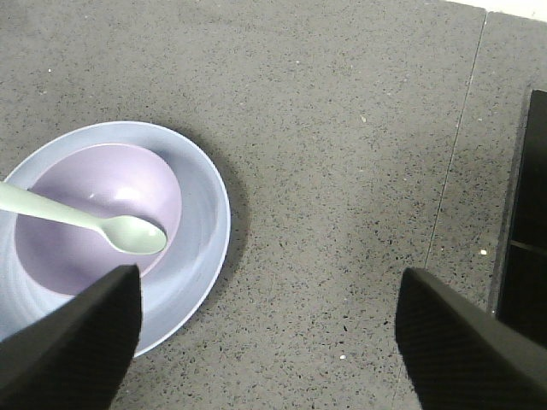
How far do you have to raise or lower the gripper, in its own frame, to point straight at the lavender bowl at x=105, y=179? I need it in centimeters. 6.1 centimeters down
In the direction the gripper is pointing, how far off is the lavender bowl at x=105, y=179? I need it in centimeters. 28.0 centimeters
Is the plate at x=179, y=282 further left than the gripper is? yes
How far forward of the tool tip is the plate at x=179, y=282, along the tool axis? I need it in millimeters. 216 millimeters
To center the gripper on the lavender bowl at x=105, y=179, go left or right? left
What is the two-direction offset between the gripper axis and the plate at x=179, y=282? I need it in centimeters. 8.0 centimeters left and 13.4 centimeters down
